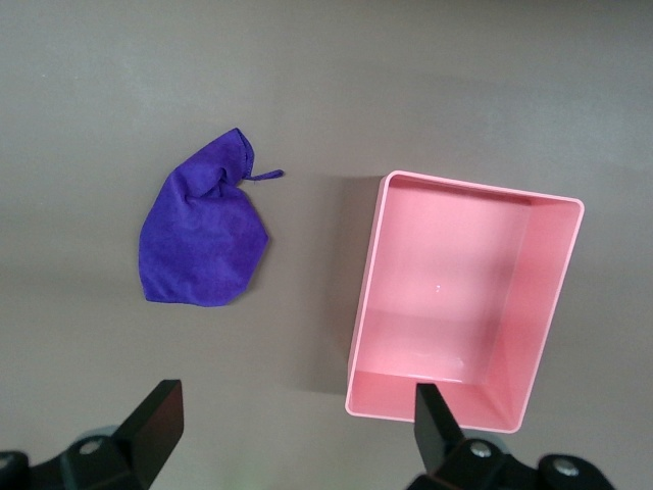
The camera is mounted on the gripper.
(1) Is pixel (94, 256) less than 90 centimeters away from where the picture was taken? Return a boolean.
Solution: true
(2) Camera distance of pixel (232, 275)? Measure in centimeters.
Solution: 56.1 centimeters
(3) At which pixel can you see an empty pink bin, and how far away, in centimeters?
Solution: (365, 296), 49.0 centimeters
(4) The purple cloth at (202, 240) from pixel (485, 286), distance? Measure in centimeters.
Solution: 41.7 centimeters
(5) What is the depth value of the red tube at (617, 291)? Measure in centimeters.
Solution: not in frame
